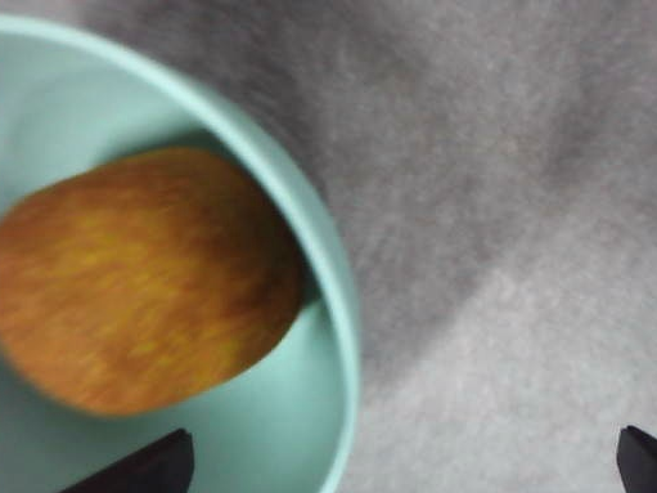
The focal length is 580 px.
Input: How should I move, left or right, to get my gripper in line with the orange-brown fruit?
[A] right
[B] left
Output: B
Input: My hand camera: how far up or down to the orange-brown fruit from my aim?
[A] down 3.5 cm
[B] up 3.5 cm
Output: B
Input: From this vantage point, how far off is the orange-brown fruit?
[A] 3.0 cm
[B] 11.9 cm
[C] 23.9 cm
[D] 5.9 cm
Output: B
